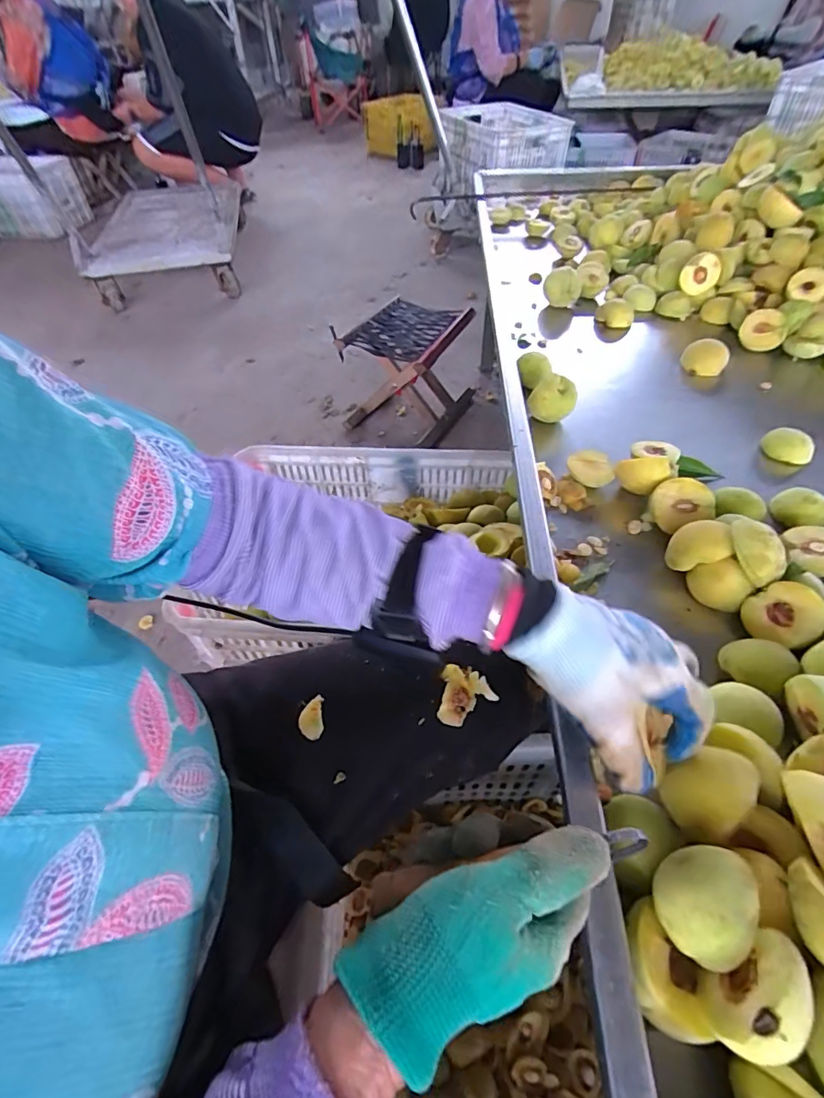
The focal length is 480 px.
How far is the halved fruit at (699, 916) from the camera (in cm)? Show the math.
Edge pixels: (707, 845), (708, 971)
Real span ≈ 6.7 cm
Apparent span = √((708 - 707)² + (971 - 845)²) = 126 px
Depth = focal length · real span / apparent span = 480 · 6.7 / 126 = 25.5 cm
